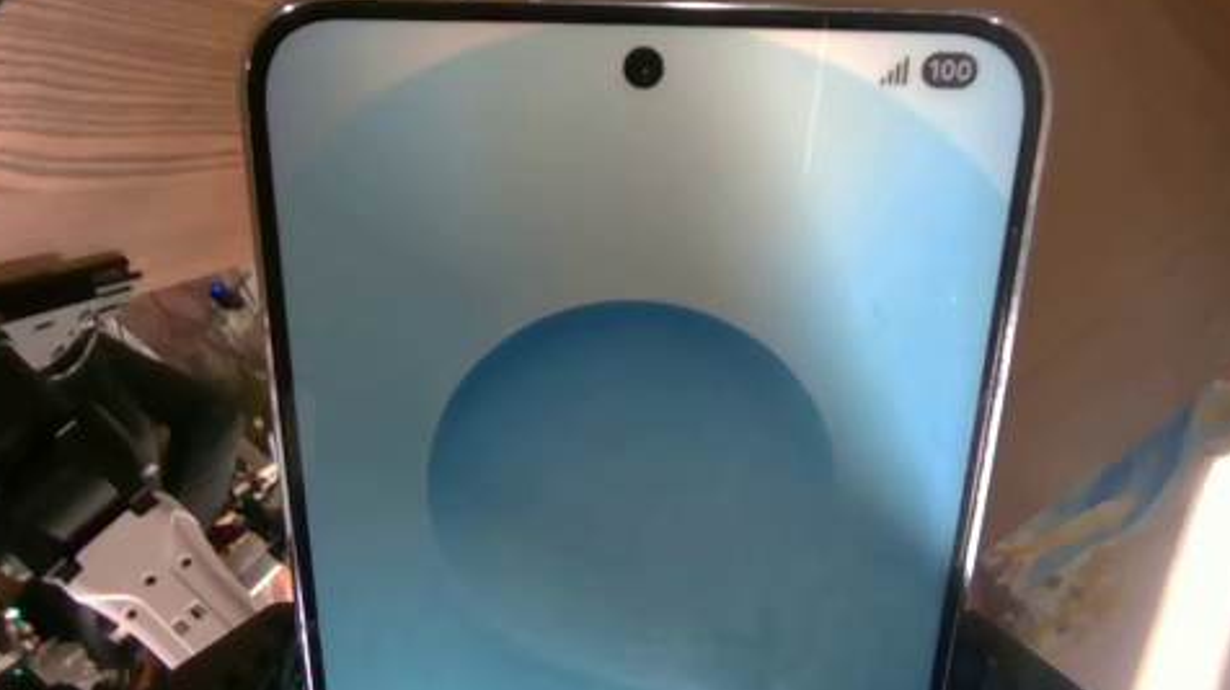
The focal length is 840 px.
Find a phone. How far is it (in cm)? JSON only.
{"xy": [644, 218], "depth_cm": 7.4}
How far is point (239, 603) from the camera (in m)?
0.447
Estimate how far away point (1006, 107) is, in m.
0.069
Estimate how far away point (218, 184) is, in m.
0.612
